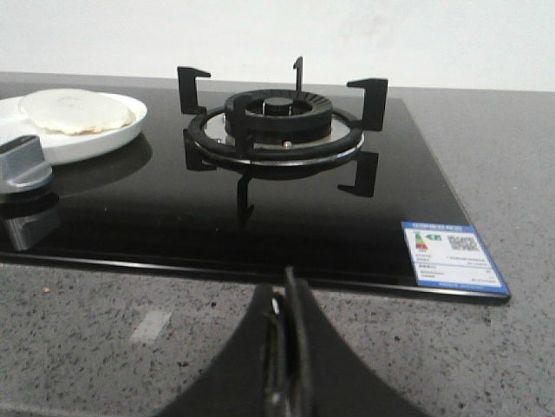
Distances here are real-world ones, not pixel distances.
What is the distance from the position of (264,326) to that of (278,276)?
146 millimetres

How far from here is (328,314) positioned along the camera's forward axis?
0.701ft

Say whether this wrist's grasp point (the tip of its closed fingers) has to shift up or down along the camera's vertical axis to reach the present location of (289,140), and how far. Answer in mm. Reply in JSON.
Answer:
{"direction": "up", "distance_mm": 85}

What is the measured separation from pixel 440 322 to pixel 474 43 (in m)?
0.56

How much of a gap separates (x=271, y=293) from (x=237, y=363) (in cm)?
3.0

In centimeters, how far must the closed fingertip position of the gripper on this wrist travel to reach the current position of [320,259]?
13.2

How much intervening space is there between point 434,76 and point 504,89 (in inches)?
4.23

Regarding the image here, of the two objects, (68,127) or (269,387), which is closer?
(269,387)

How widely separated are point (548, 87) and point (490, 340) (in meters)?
0.60

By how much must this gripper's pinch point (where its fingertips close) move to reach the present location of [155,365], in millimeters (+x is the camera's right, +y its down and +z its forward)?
(-55, 40, 70)

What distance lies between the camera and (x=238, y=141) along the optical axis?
37.1 cm

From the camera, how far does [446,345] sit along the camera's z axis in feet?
0.65

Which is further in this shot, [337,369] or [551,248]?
[551,248]

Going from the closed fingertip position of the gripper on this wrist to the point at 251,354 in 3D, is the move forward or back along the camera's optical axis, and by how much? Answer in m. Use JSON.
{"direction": "back", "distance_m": 0.038}

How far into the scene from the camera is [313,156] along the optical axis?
0.37 metres

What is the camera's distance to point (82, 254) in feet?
0.82

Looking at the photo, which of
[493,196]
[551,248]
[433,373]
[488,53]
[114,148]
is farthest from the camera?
[488,53]

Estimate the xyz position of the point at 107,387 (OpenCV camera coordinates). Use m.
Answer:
(-0.069, 0.077, 0.176)

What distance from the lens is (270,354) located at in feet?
0.26

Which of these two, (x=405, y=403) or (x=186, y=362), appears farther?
(x=186, y=362)

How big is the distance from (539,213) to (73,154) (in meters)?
0.37

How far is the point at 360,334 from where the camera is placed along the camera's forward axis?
0.662 ft

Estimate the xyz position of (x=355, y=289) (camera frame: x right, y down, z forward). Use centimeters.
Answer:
(4.3, 4.9, 22.8)

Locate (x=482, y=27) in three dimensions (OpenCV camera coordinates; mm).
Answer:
(303, -249, 628)

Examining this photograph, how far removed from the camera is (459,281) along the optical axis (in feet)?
0.75

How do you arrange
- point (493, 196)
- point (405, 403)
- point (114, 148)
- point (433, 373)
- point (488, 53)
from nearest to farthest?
point (405, 403)
point (433, 373)
point (493, 196)
point (114, 148)
point (488, 53)

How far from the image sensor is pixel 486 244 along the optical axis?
0.27m
